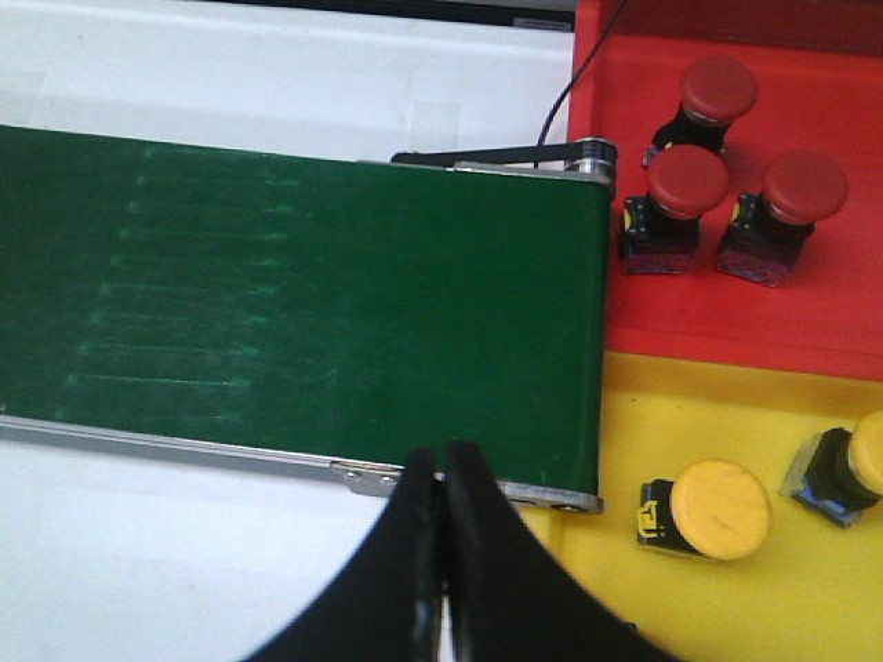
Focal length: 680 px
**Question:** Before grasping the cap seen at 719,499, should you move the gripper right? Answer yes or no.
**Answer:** Yes

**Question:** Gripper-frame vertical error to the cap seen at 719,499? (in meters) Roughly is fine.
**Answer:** The up/down move of the end effector in its own frame that lines it up with the cap seen at 719,499 is 0.09 meters down.

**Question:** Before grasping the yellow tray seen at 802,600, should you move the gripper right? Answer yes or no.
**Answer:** Yes

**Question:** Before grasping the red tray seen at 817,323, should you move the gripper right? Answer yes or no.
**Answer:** Yes

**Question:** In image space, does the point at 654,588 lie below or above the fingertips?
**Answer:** The point at 654,588 appears below the fingertips in the shot.

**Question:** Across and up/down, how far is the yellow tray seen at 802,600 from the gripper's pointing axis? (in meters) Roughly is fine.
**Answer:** Move the gripper 0.17 meters to the right and 0.17 meters down.

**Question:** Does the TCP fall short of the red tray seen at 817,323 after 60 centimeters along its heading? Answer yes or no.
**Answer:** No

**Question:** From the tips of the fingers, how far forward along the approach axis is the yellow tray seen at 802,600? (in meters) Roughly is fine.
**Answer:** Around 0.16 meters to go.

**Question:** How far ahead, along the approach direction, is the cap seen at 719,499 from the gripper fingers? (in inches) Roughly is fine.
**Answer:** 5 inches or so.

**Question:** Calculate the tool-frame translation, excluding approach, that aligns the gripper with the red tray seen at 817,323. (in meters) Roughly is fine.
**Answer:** To center the red tray seen at 817,323 on the tool axis, the gripper moves 0.20 meters to the right and 0.06 meters down.

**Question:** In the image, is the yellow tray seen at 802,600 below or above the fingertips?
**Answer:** In the image, the yellow tray seen at 802,600 is below the fingertips.

